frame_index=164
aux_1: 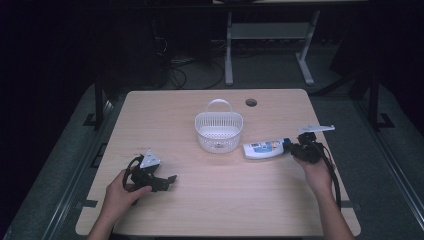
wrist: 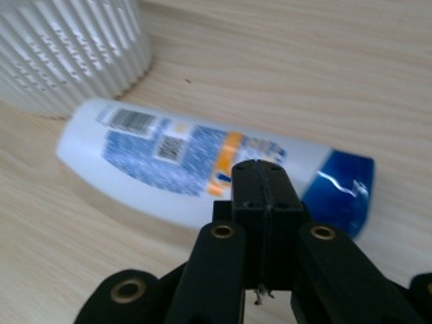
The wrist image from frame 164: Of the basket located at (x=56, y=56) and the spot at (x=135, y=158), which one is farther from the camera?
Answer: the basket located at (x=56, y=56)
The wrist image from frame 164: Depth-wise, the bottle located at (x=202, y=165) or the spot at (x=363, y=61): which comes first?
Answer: the bottle located at (x=202, y=165)
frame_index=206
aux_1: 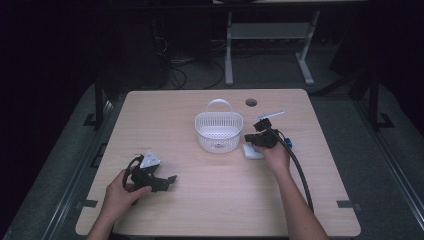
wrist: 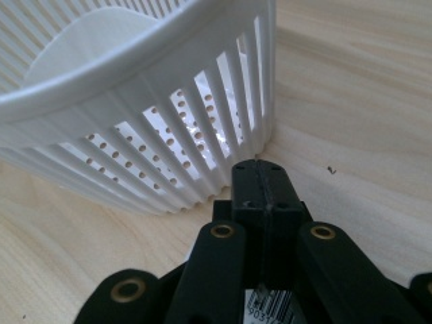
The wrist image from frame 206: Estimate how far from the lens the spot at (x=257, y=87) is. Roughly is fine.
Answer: 11 centimeters
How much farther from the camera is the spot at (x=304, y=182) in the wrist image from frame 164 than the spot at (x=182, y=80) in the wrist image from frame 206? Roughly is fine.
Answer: 3 centimeters
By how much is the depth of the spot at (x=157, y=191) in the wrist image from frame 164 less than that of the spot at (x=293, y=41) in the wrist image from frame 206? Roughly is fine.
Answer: 4 centimeters
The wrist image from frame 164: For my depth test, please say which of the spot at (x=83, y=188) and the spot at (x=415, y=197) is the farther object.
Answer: the spot at (x=83, y=188)
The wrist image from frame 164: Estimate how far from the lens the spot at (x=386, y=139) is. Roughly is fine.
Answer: 17 centimeters
